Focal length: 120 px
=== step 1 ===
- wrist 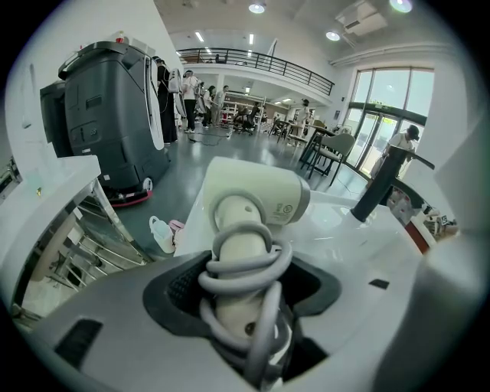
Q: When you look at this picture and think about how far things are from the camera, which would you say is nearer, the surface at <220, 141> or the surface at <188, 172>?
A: surface at <188, 172>
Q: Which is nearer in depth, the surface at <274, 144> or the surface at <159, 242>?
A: surface at <159, 242>
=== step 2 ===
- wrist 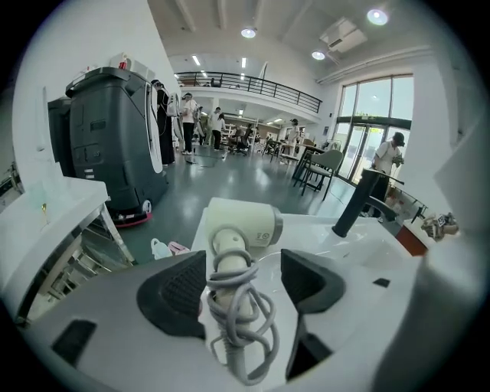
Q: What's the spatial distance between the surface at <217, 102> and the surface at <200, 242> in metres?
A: 6.06
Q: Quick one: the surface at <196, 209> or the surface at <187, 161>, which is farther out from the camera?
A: surface at <187, 161>
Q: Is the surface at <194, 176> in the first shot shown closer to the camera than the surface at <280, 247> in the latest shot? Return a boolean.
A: false
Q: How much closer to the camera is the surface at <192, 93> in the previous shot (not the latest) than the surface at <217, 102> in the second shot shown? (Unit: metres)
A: 2.23
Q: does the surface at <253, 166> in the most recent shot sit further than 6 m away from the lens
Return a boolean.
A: false
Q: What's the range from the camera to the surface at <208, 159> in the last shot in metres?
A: 2.71
